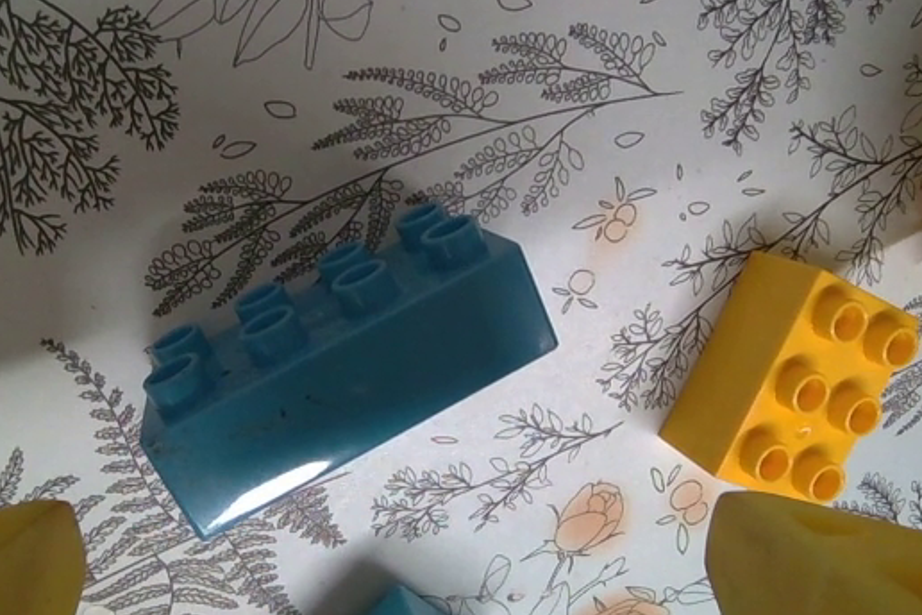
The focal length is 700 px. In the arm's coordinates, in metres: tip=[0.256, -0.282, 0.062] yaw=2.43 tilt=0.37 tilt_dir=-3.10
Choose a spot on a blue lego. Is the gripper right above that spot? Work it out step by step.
Blue lego: pixel (329, 369)
Spot straight below the gripper: (366, 475)
Error right in the picture: about -0.005 m
Error up in the picture: about 0.018 m
Picture right, in the arm's axes = (cos(yaw), sin(yaw)) = (cos(2.43), sin(2.43)) = (-0.757, 0.653)
Picture up, in the arm's axes = (-sin(yaw), cos(yaw)) = (-0.653, -0.757)
Move = error right * picture right + error up * picture up = -0.005 * (-0.757, 0.653) + 0.018 * (-0.653, -0.757) = (-0.008, -0.017) m
Goal = tip + move = (0.256, -0.282) + (-0.008, -0.017) = (0.248, -0.299) m
Length of the move = sqrt((-0.008)^2 + (-0.017)^2) = 0.019 m
Lined up (within 0.02 m)? 0.019 < 0.02, so yes
